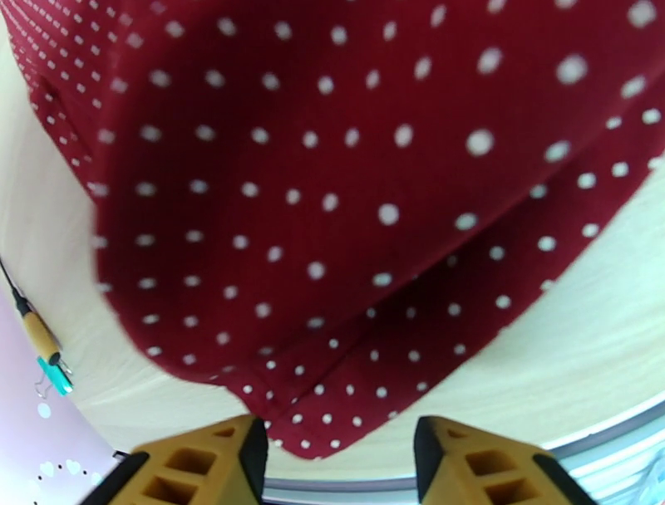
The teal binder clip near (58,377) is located 13.8 inches from the end effector's fingertips.
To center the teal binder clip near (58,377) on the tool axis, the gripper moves 11.7 inches left and 5.7 inches down.
